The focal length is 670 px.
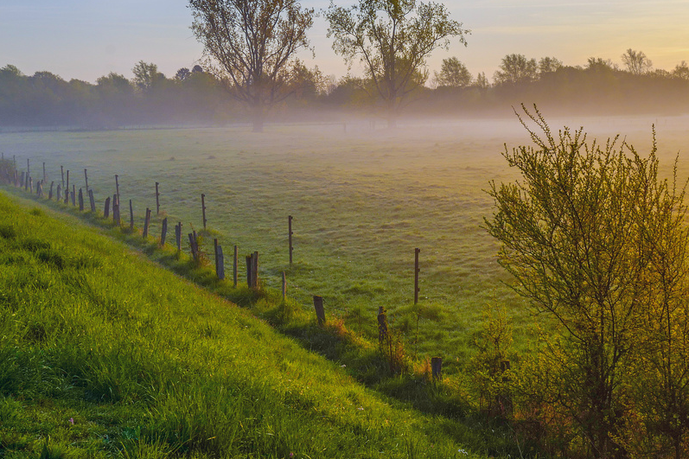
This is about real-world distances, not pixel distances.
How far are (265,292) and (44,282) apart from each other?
8708mm

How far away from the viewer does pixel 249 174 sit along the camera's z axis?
58568 millimetres

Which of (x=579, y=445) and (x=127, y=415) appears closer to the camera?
(x=127, y=415)

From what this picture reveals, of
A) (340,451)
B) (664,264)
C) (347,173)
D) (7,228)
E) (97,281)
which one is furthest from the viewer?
(347,173)

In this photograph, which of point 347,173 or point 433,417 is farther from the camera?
point 347,173

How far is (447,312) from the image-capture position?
21.4m

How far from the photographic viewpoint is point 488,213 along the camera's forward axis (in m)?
38.2

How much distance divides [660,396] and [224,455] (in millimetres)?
6664

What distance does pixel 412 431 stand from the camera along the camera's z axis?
1034 cm

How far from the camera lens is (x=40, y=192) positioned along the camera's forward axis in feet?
157

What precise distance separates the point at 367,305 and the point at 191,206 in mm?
23992

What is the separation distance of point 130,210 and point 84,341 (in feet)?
76.9

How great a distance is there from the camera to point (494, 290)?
934 inches

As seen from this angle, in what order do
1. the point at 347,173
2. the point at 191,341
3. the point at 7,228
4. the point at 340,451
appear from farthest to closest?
the point at 347,173, the point at 7,228, the point at 191,341, the point at 340,451

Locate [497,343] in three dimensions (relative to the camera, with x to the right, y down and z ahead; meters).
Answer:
(3.16, 2.34, 13.41)

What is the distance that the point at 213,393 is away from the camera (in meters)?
8.87

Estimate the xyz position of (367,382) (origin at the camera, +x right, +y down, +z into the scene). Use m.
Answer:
(0.59, 3.38, 14.99)

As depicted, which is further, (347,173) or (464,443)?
(347,173)

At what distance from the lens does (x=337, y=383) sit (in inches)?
518

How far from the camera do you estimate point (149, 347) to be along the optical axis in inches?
423

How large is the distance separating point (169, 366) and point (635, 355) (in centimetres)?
703

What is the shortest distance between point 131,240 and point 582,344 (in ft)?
78.9

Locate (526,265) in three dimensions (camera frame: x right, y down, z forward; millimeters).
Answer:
(3144, 630, 11202)
